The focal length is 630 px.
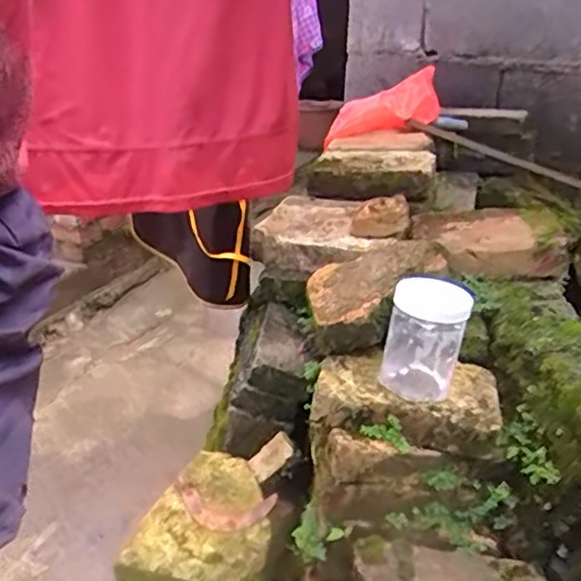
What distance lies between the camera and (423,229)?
102.3 centimetres

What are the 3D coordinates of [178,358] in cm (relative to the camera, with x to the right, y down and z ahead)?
(-33.5, 20.4, 187.1)

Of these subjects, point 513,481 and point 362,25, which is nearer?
point 513,481

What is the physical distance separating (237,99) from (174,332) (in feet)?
4.71

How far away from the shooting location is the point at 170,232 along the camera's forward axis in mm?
1070

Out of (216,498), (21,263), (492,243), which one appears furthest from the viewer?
(492,243)

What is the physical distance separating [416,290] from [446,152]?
0.79 m

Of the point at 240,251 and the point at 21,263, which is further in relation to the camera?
the point at 240,251

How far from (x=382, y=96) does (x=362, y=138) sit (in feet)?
0.66

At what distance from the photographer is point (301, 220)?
1.10 meters

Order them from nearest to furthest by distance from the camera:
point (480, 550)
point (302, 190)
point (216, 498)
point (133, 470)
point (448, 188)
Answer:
1. point (480, 550)
2. point (216, 498)
3. point (302, 190)
4. point (448, 188)
5. point (133, 470)

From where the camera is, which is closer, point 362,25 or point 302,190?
point 302,190

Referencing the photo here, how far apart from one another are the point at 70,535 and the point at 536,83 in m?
1.56

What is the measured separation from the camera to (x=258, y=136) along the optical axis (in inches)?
27.92

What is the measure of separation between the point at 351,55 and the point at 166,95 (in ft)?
3.89

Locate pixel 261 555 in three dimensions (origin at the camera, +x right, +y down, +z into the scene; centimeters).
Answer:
(-3.5, 31.7, 75.7)

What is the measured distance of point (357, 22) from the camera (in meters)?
1.70

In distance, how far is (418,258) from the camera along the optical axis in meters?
0.87

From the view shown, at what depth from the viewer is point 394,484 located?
2.396 ft

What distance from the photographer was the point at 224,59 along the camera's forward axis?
661 millimetres

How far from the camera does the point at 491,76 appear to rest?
162.3 centimetres

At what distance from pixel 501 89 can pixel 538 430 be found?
115.1 centimetres

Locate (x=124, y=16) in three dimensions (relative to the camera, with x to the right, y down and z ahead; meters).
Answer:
(-0.174, -0.287, 0.644)
